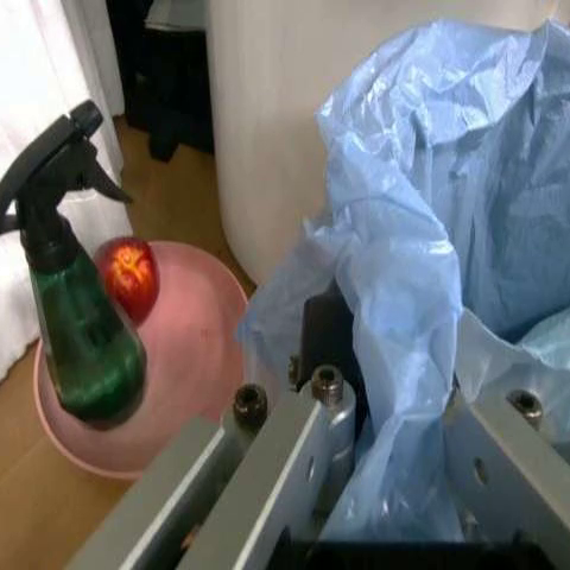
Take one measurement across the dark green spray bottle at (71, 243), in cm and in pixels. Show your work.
True size ≈ 19.0 cm
Edges: (21, 154), (144, 371)
Size in the image = √((144 - 21)² + (371 - 154)²) = 249 px
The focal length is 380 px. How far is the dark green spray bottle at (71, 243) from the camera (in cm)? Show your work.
Distance from the camera = focal length × true size / size in the image = 380 × 19.0 / 249 = 29.0 cm
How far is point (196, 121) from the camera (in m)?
0.582
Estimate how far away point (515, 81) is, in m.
0.138
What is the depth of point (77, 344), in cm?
31.0
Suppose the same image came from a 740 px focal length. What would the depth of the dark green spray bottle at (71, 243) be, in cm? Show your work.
Distance from the camera = focal length × true size / size in the image = 740 × 19.0 / 249 = 56.5 cm
